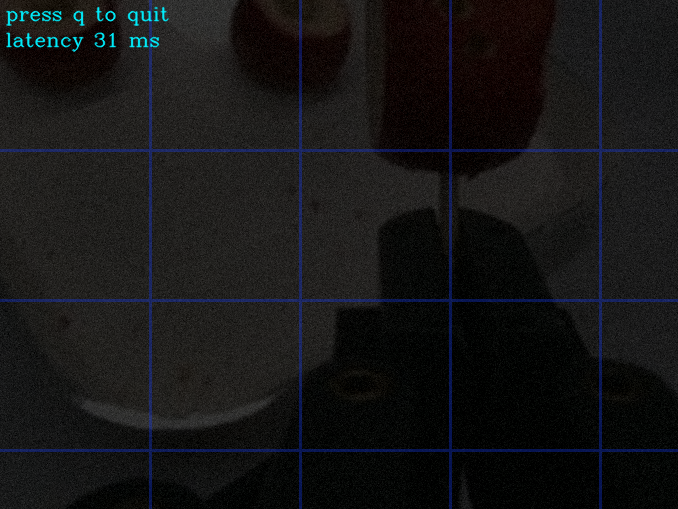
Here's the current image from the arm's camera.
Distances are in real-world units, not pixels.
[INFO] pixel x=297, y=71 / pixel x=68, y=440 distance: 10.2 cm.
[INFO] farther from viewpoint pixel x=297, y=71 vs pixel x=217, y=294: Pixel x=297, y=71.
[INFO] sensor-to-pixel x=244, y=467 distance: 13.8 cm.
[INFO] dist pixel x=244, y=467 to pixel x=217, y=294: 3.7 cm.
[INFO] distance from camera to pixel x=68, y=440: 13.6 cm.
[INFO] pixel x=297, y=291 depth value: 15.9 cm.
